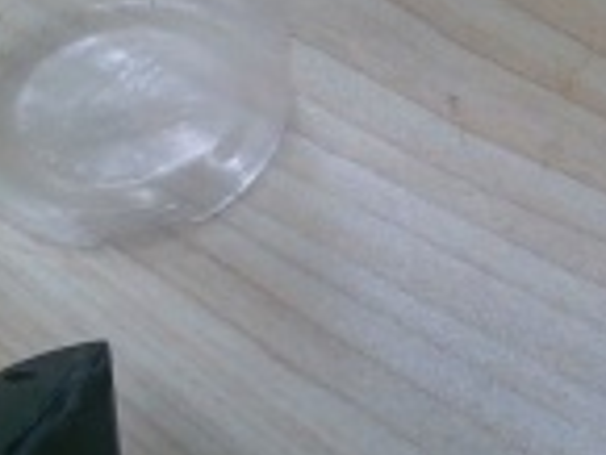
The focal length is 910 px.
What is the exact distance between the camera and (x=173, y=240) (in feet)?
0.408

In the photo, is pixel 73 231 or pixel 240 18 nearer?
pixel 73 231

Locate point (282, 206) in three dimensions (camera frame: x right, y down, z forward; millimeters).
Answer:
(-3, -3, 126)

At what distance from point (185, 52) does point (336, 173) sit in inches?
1.25

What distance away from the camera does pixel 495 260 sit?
0.389 feet

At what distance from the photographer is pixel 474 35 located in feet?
0.469

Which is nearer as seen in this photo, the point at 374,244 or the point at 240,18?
the point at 374,244

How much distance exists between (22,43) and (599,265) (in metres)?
0.093

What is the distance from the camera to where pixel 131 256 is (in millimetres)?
123

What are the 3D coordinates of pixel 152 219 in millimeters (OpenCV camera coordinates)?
(-20, -1, 124)

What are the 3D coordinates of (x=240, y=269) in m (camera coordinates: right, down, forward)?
(-0.008, 0.006, 0.121)

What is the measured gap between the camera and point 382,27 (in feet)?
0.476

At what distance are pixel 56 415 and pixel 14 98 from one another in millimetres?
74

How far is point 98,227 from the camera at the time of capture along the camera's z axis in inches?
4.87

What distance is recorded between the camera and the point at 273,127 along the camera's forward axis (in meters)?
0.132

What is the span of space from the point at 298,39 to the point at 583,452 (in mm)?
77

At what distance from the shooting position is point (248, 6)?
0.491 ft

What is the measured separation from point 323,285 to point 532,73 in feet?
0.158

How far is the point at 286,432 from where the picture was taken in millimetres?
107

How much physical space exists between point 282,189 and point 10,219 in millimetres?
37
